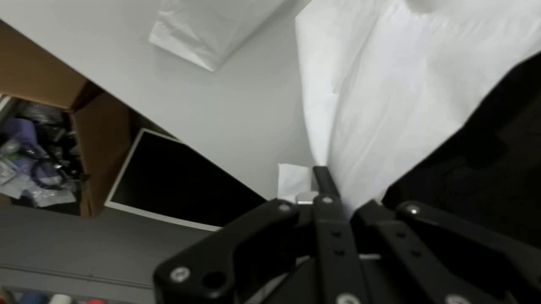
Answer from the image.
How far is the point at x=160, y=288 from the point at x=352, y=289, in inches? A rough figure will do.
About 2 in.

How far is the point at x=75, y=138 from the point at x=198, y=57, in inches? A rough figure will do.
About 30 in.

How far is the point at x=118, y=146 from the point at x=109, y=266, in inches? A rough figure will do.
About 17 in.

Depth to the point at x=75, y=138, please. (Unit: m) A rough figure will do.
About 1.03 m.

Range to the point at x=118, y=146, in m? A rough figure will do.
About 1.18 m.

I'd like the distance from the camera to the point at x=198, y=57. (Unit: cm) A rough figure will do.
About 49 cm.

